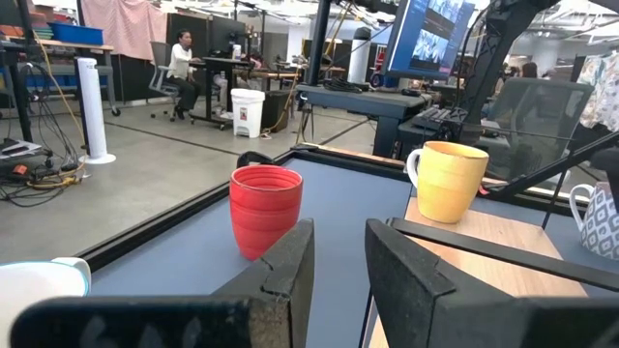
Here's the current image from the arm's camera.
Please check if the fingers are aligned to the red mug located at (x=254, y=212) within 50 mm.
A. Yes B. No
B
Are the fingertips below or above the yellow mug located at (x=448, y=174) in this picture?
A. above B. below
B
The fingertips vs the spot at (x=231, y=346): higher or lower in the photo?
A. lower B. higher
B
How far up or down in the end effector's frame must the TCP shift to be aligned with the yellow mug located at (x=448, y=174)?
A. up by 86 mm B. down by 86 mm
B
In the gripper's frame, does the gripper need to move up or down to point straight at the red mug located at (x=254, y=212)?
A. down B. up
A
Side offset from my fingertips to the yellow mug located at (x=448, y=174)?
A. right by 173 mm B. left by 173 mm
A
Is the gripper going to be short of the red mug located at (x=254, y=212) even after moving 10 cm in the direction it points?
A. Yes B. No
A
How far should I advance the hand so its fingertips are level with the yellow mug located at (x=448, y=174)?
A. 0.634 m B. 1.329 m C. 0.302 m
C
